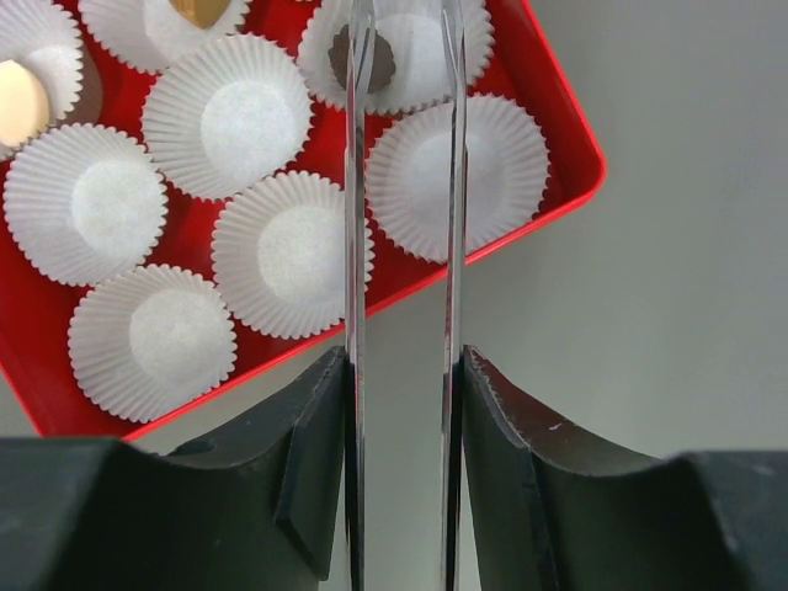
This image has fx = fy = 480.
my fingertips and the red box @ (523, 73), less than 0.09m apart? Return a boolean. false
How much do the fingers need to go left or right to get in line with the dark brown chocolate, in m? left by 0.009m
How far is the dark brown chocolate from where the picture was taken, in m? 0.210m
